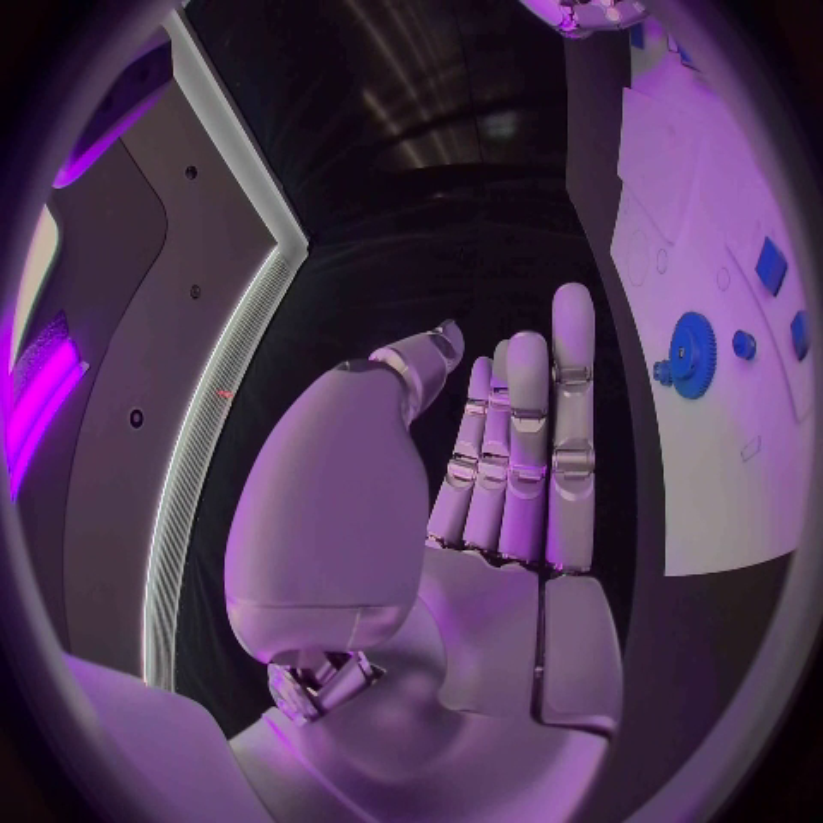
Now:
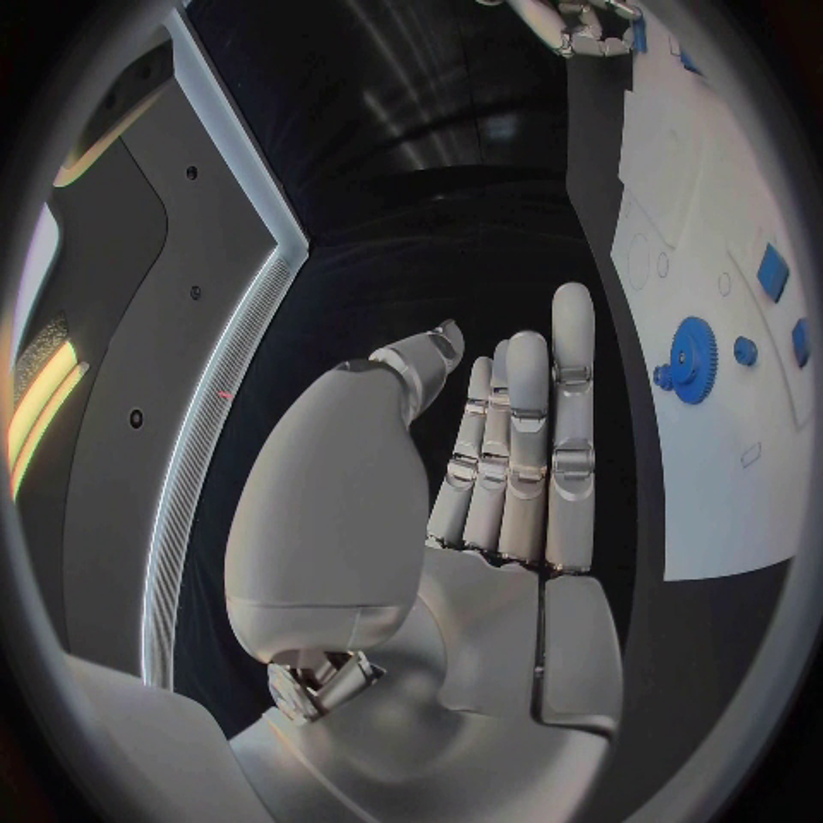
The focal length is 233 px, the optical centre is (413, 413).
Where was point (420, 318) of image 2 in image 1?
[420, 317]
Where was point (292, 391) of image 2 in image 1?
[292, 390]
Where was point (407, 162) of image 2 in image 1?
[406, 160]
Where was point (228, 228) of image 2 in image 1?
[228, 228]
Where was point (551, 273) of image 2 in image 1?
[550, 271]
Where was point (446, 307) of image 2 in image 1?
[446, 306]
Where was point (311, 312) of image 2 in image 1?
[310, 311]
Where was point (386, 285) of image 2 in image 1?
[386, 283]
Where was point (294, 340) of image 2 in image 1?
[293, 339]
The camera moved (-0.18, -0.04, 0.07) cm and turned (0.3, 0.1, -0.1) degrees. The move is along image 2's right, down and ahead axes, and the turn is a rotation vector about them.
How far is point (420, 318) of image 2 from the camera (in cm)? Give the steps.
Match in image 1: (420, 317)
Lens distortion: too large to triangulate
Estimated depth ≈ 89.4 cm
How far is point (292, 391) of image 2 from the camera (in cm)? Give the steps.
Match in image 1: (292, 390)
Lens distortion: too large to triangulate
Estimated depth ≈ 103.6 cm
